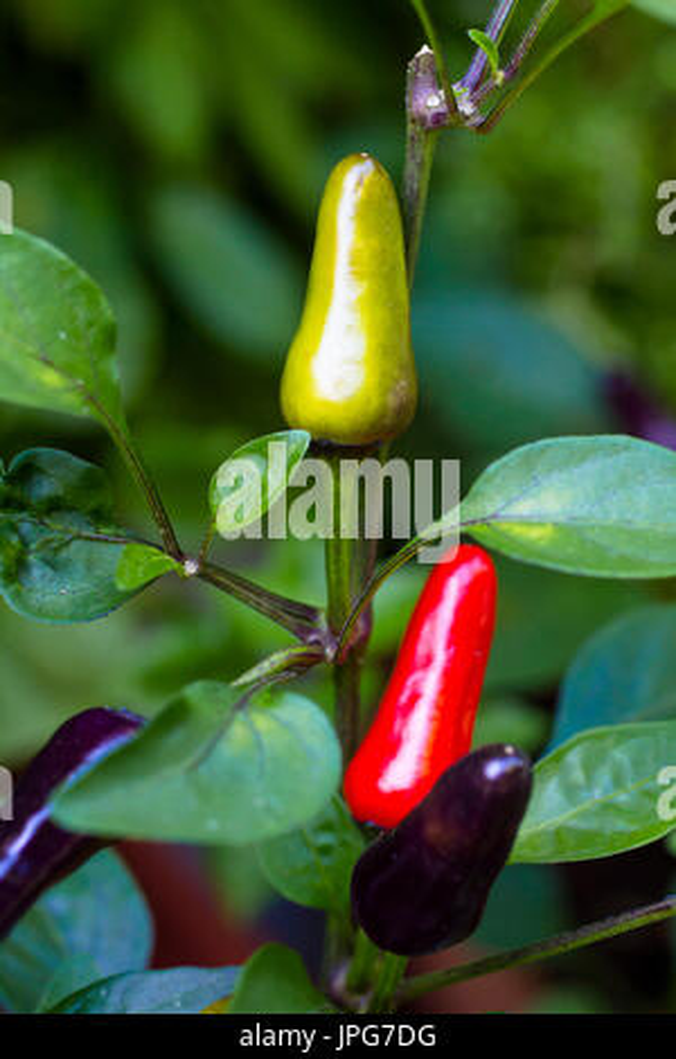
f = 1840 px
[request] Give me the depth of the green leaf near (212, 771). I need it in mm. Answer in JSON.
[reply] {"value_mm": 183}
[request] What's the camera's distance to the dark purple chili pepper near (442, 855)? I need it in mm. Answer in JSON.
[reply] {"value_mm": 199}
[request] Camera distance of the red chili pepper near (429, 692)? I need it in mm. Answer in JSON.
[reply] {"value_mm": 221}
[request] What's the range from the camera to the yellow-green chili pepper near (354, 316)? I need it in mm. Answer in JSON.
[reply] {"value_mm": 205}
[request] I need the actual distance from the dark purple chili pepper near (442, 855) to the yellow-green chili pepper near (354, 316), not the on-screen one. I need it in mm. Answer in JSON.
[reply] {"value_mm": 60}
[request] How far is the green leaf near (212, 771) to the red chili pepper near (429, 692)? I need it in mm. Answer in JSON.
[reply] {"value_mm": 45}
